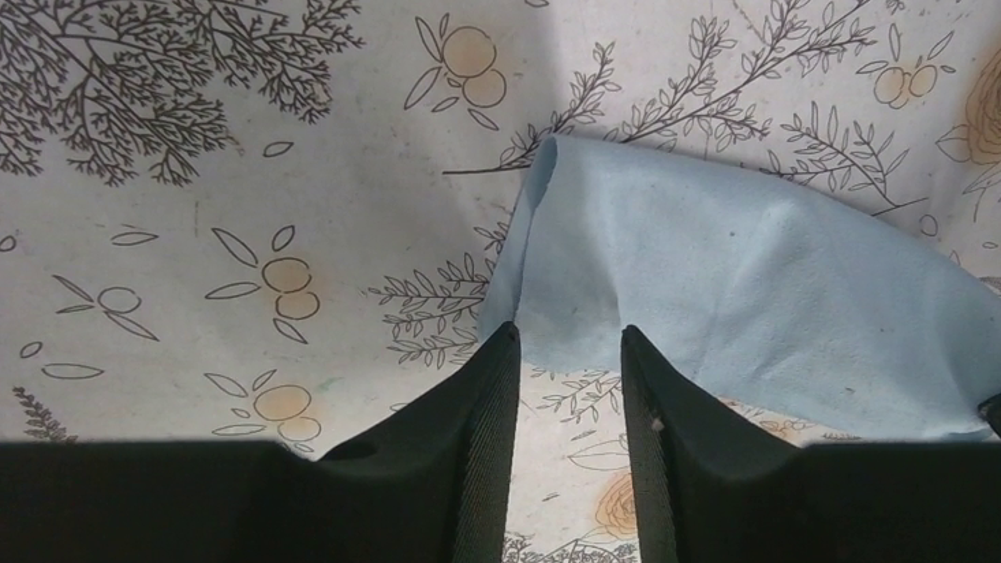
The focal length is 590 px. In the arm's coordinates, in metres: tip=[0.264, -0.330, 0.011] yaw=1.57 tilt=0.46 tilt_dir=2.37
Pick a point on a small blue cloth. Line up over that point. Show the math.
Small blue cloth: at (765, 295)
Where the gripper would land: (570, 330)
Offset right in the picture ≈ 0.049 m
Offset up in the picture ≈ 0.008 m
Picture right, in the arm's axes = (cos(yaw), sin(yaw)) = (cos(1.57), sin(1.57)) = (0.001, 1.000)
Picture up, in the arm's axes = (-sin(yaw), cos(yaw)) = (-1.000, 0.001)
Move = offset right × picture right + offset up × picture up = 0.049 × (0.001, 1.000) + 0.008 × (-1.000, 0.001) = (-0.008, 0.049) m
Target = tip + move = (0.264, -0.330) + (-0.008, 0.049) = (0.256, -0.281) m
Length of the move = √((-0.008)² + 0.049²) = 0.050 m
Lined up before moving (within 0.02 m)? 0.050 ≥ 0.02, so no
